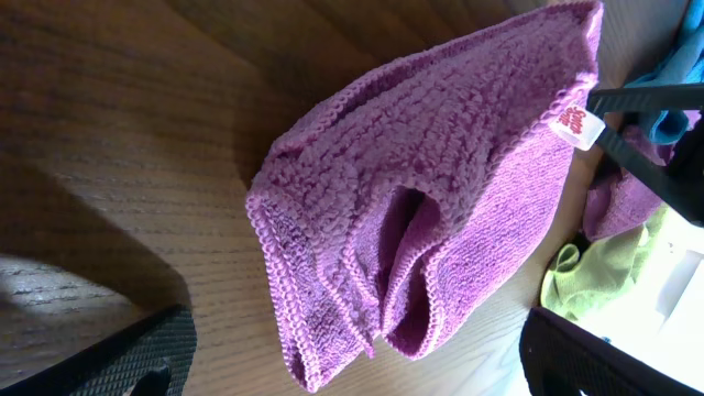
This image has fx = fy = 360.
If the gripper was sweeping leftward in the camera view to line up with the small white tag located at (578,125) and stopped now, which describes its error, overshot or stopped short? overshot
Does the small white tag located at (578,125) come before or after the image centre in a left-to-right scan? after
